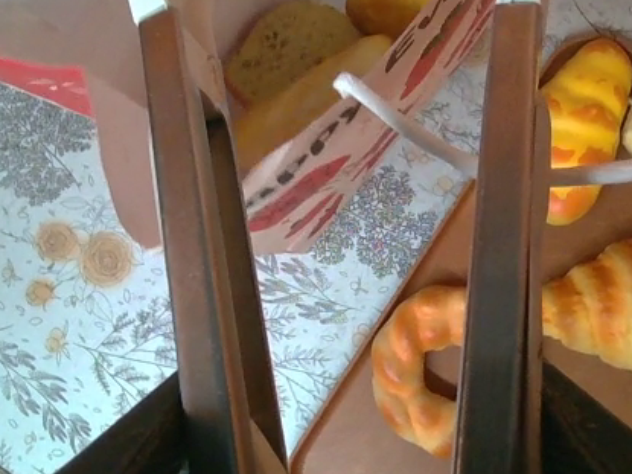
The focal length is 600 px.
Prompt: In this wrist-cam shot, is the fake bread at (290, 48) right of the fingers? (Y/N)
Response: N

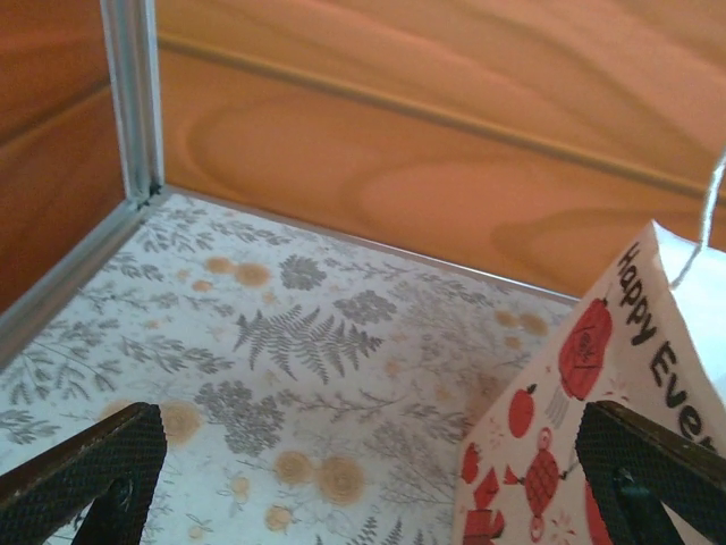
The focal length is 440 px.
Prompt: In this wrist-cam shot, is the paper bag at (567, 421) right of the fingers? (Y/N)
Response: Y

